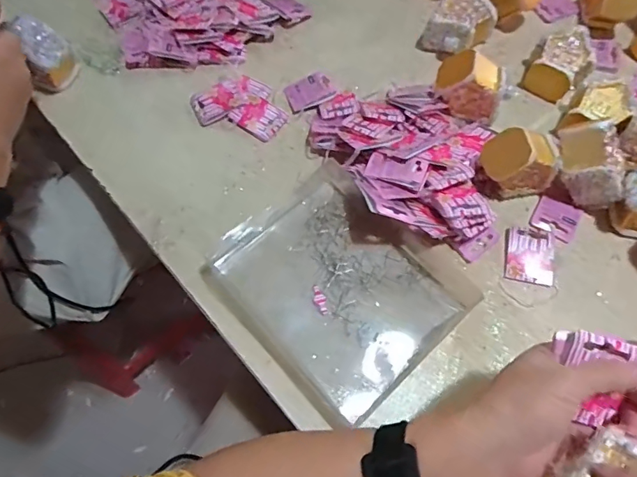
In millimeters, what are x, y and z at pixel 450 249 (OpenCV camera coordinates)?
(138, 12, 483)

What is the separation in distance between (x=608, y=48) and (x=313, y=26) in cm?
38.0

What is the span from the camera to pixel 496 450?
0.920 ft

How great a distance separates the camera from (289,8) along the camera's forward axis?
620mm

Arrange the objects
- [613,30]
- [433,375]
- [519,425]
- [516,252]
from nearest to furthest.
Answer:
[519,425] < [433,375] < [516,252] < [613,30]

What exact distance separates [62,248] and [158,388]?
25.05 inches

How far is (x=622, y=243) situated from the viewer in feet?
1.593

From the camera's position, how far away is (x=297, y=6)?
627 millimetres

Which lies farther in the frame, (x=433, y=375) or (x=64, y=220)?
(x=64, y=220)

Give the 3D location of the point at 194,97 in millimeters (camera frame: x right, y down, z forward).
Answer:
(-151, -172, 565)

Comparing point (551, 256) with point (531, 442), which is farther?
point (551, 256)

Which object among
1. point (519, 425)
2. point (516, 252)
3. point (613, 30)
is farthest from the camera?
point (613, 30)

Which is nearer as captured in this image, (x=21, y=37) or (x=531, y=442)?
(x=531, y=442)

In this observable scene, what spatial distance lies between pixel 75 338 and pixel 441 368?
2.625ft

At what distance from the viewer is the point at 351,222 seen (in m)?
0.500

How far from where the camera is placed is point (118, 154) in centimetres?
55.4

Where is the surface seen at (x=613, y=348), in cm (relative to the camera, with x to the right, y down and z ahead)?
(19.5, 7.3, 30.6)

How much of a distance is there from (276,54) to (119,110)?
0.211m

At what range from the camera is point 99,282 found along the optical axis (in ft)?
2.114

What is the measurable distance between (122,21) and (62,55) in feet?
0.341

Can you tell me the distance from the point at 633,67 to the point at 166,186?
0.593 metres

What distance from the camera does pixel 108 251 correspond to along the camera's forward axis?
635 mm

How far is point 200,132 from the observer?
54.9 centimetres
